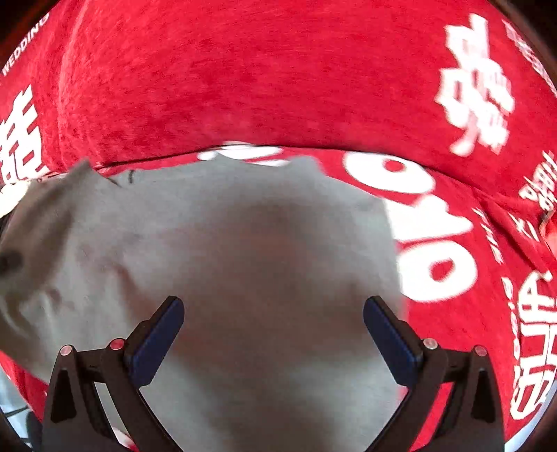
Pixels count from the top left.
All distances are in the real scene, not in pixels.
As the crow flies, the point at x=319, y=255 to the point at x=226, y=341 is 88 mm.
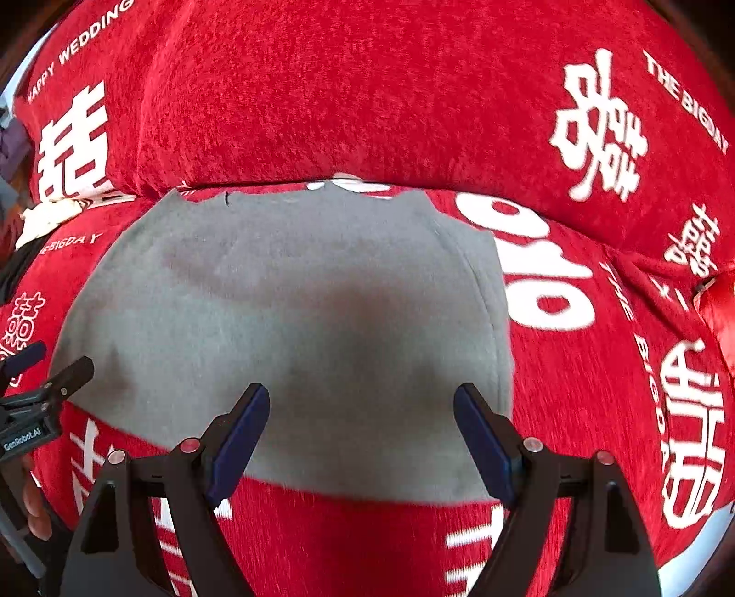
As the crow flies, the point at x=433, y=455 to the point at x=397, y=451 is 22 mm.
